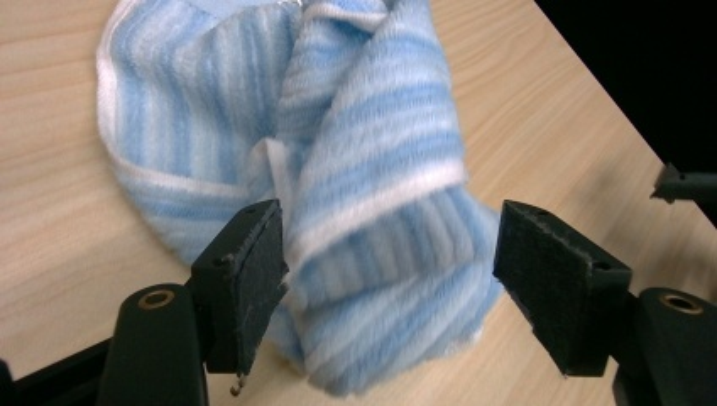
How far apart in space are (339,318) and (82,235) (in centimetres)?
10.2

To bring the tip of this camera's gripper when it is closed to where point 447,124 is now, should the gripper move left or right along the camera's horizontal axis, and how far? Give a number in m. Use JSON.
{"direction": "right", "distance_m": 0.020}

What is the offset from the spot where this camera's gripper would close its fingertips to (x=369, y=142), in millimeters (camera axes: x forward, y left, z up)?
(3, 6, 27)

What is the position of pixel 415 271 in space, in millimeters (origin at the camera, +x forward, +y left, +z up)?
(119, -18, -22)

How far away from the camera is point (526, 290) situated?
86mm

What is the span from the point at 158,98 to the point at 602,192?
1.010 ft

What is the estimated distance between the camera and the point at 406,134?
0.12m

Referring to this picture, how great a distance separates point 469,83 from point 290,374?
22.3 centimetres

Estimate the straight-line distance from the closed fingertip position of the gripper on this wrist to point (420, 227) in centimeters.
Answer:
1.0

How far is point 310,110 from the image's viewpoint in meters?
0.13

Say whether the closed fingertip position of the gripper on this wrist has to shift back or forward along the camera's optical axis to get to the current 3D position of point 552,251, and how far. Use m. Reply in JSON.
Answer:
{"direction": "back", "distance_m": 0.037}

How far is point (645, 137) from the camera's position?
37.9 centimetres

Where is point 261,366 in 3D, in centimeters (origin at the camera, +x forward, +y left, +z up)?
(14.5, 3.9, -6.5)

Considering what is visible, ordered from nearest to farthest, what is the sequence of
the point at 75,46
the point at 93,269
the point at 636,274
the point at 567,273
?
1. the point at 567,273
2. the point at 93,269
3. the point at 75,46
4. the point at 636,274

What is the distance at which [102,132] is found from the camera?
14.8 centimetres

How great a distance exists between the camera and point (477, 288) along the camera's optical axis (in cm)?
13.1

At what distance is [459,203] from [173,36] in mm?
150

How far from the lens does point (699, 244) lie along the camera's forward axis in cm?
31.4

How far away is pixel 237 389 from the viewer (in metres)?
0.14

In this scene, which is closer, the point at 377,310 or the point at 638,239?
the point at 377,310

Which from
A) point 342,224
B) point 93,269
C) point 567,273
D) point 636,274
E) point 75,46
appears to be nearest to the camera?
point 567,273

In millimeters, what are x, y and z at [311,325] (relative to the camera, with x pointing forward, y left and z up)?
(125, 16, -42)

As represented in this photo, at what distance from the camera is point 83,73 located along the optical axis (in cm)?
15.7

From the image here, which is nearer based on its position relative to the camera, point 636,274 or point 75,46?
point 75,46

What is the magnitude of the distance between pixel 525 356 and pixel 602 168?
0.597 ft

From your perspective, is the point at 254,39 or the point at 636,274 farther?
the point at 636,274

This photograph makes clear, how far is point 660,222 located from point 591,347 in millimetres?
310
